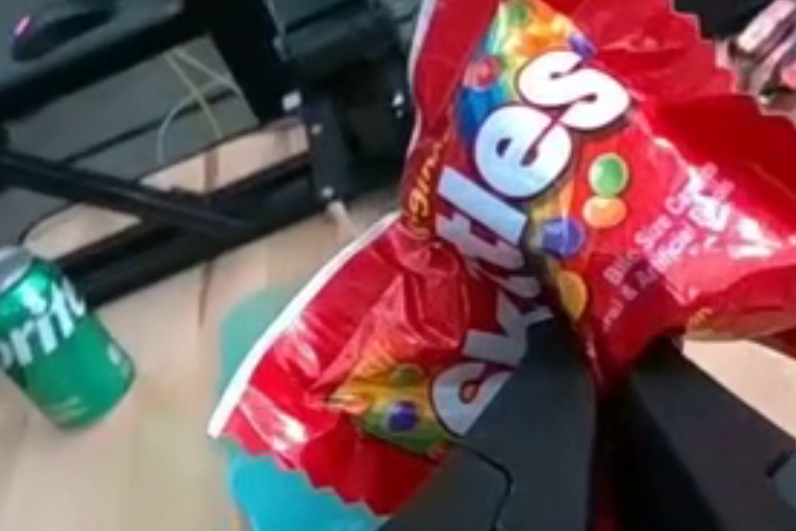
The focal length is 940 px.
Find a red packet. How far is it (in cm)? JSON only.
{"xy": [609, 180], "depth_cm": 9.9}
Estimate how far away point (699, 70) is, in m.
0.10
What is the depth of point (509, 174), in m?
0.10
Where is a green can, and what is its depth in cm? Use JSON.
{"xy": [21, 307], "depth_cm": 58.0}
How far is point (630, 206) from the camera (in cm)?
9.9
